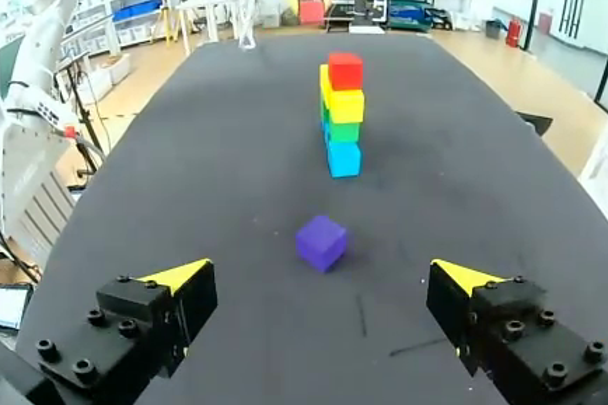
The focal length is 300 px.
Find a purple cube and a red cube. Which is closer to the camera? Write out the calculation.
Purple cube: pixel (321, 241), depth ≈ 22.6 cm
Red cube: pixel (346, 66), depth ≈ 28.2 cm
Comparison: 22.6 < 28.2
Answer: purple cube
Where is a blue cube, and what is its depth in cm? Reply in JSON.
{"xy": [343, 156], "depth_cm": 31.5}
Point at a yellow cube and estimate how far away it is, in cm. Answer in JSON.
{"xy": [346, 104], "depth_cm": 29.0}
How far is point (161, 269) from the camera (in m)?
0.223
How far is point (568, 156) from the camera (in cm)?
163.1
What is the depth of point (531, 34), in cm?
357.6
